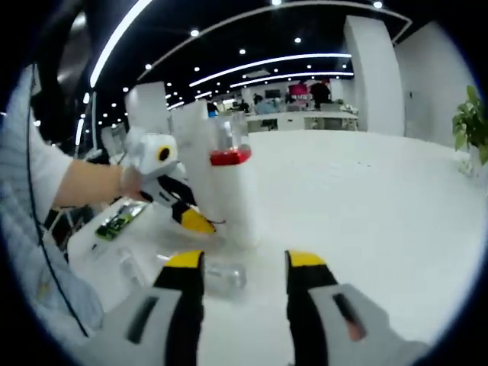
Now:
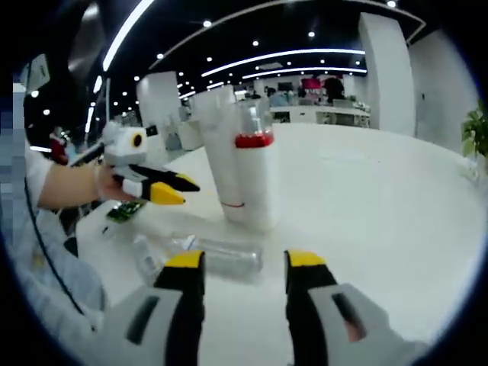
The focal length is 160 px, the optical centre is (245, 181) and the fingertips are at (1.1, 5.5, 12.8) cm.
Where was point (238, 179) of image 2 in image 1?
[216, 196]
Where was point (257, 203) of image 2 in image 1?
[237, 220]
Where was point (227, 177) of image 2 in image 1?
[206, 194]
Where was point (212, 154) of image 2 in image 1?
[190, 171]
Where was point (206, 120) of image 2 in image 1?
[182, 136]
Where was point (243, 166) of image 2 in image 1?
[220, 183]
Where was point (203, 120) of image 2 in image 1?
[179, 136]
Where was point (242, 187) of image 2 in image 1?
[221, 204]
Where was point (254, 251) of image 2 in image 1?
[236, 269]
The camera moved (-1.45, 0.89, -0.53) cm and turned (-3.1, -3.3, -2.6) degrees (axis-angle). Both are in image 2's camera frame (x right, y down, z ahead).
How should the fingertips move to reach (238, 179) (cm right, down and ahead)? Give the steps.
Same point in image 1: (216, 196)
Lens distortion: small
With the camera's turn undone = (216, 196) rotated by (3.1, 3.3, 2.6) degrees = (225, 186)
Parallax in x = 225 - 238 = -13 px
Pixels from centre = 225 - 245 = -20 px
Depth = (focal length * move right - pixels from centre * move ahead) / parallax = (160 * (-1.45) - (-20) * (-0.53)) / (-13) = (-232 - 10.6) / (-13) = -242.6 / (-13) = 18.7 cm
Right of the camera = (x - centre x) * depth / focal length = (238 - 245) * 18.7 / 160 = -0.8 cm
Down from the camera = (y - centre y) * depth / focal length = (179 - 181) * 18.7 / 160 = -0.2 cm
From the fingertips = (right, down, depth) - fingertips = (-0.8, -0.2, 18.7) - (1.1, 5.5, 12.8) = (-1.9, -5.7, 5.9) cm
Between the fingers? no
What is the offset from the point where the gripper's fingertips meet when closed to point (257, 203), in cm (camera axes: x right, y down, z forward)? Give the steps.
Same point in image 1: (237, 220)
Lens distortion: small
With the camera's turn undone = (237, 220) rotated by (3.1, 3.3, 2.6) degrees = (245, 211)
Parallax in x = 245 - 257 = -12 px
Pixels from centre = 245 - 245 = 0 px
Depth = (focal length * move right - pixels from centre * move ahead) / parallax = (160 * (-1.45) - 0 * (-0.53)) / (-12) = (-232 - 0) / (-12) = -232 / (-12) = 19.3 cm
Right of the camera = (x - centre x) * depth / focal length = (257 - 245) * 19.3 / 160 = 1.4 cm
Down from the camera = (y - centre y) * depth / focal length = (203 - 181) * 19.3 / 160 = 2.7 cm
From the fingertips = (right, down, depth) - fingertips = (1.4, 2.7, 19.3) - (1.1, 5.5, 12.8) = (0.3, -2.8, 6.5) cm
Between the fingers? no
